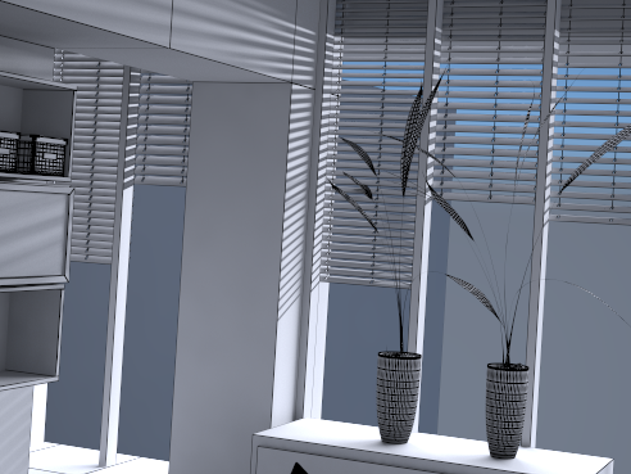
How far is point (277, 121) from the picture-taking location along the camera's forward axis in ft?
19.5

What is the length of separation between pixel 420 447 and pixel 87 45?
2.43 meters

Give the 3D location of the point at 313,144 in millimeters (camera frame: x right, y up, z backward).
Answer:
(-7, 503, -6155)

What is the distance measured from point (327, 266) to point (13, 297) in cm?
184

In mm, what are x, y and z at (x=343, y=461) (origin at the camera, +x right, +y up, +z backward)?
(135, -1062, -5403)

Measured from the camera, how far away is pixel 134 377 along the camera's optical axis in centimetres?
1318

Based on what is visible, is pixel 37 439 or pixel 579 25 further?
pixel 37 439

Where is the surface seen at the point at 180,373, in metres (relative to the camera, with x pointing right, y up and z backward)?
(-0.72, -0.73, -6.21)

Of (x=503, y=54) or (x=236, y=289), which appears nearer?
(x=236, y=289)

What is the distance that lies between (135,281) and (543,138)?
27.0 feet

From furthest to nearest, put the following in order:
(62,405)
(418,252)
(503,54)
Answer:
(62,405), (503,54), (418,252)

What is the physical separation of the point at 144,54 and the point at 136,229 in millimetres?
8000

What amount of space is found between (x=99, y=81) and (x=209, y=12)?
1.98 metres

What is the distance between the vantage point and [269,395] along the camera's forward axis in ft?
19.6

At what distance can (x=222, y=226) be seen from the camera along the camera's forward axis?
6.10m

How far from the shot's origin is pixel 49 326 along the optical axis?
4.93 m

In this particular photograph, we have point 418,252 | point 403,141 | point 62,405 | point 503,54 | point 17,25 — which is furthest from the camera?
point 62,405

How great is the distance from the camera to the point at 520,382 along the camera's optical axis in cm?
526

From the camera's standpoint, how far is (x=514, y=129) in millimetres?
5784

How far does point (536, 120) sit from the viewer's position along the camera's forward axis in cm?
571

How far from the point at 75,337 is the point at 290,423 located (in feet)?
22.7

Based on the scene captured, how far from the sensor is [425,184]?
19.2ft

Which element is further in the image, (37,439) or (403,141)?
(37,439)
